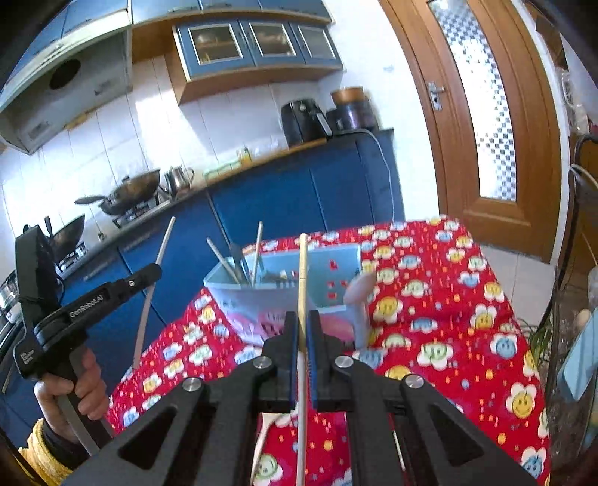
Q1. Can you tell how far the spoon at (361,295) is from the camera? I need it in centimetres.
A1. 19.0 centimetres

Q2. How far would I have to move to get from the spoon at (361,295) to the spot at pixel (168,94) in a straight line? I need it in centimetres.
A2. 145.5 centimetres

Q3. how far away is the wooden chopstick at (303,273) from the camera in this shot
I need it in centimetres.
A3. 13.5 centimetres

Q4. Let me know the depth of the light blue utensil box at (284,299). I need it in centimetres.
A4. 23.1 centimetres

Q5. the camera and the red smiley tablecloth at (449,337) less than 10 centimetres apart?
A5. no

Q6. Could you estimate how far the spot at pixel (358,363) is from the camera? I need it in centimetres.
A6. 8.0 centimetres

